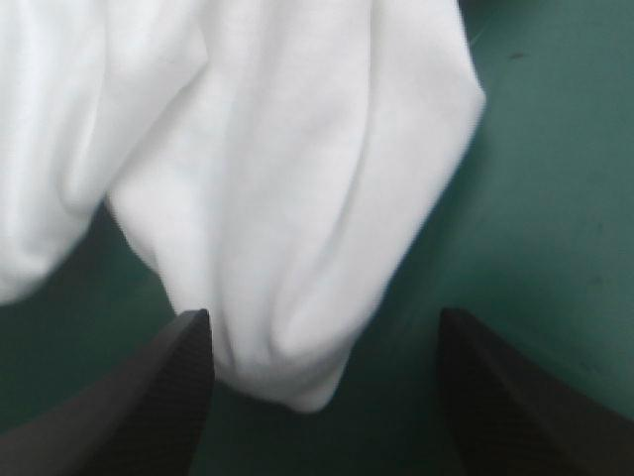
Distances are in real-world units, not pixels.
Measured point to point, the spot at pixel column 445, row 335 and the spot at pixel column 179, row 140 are 96 millimetres apart.
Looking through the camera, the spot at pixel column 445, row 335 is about 114 millimetres away.
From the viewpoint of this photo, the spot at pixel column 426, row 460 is 124 millimetres away.
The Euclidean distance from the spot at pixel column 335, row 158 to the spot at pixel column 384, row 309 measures 43 millimetres.
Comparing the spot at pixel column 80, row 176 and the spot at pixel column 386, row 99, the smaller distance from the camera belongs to the spot at pixel column 386, row 99.
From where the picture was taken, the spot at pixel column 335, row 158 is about 122 millimetres away.
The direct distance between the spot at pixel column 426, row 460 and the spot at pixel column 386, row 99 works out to 91 millimetres.
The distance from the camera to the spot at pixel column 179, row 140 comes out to 151 millimetres.
